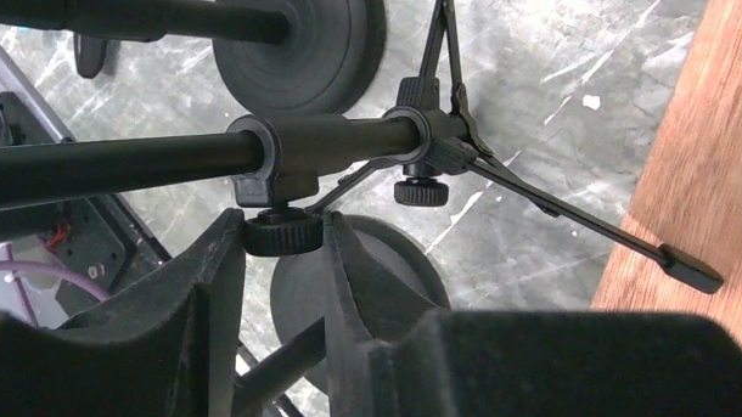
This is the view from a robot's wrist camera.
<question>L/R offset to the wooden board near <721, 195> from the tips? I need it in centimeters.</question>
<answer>16.7 to the right</answer>
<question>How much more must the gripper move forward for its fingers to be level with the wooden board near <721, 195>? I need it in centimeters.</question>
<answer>3.6</answer>
